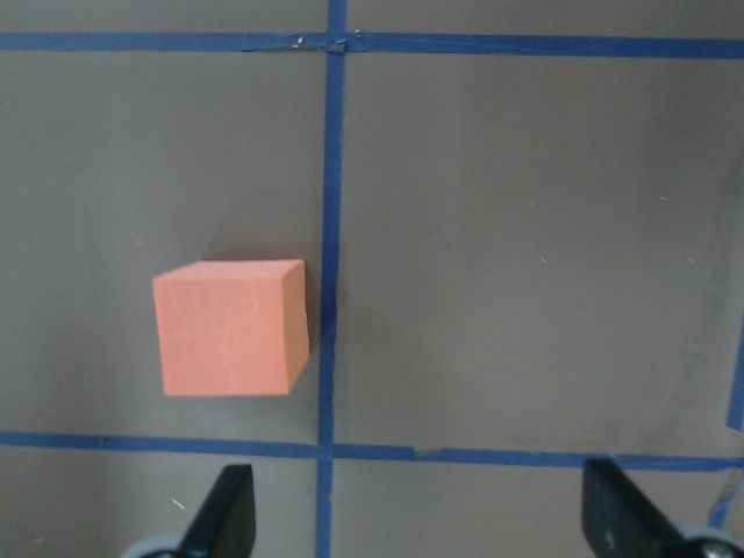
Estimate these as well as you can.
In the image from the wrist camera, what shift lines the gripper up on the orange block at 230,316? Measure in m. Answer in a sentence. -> Lining up the fingers on the orange block at 230,316 means moving them 0.080 meters left and 0.031 meters up.
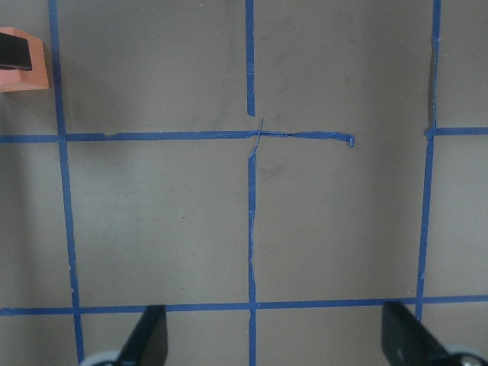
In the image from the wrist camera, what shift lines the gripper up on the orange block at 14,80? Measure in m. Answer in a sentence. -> Lining up the fingers on the orange block at 14,80 means moving them 0.264 meters left and 0.146 meters up.
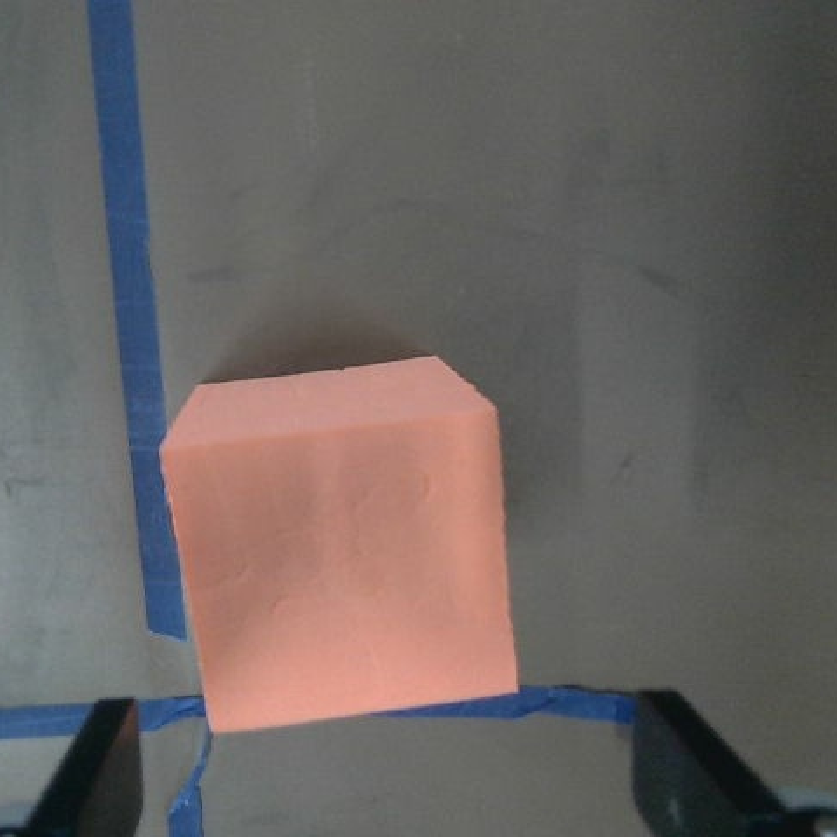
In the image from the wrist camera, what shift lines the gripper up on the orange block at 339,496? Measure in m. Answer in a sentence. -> Lining up the fingers on the orange block at 339,496 means moving them 0.009 meters left and 0.045 meters up.
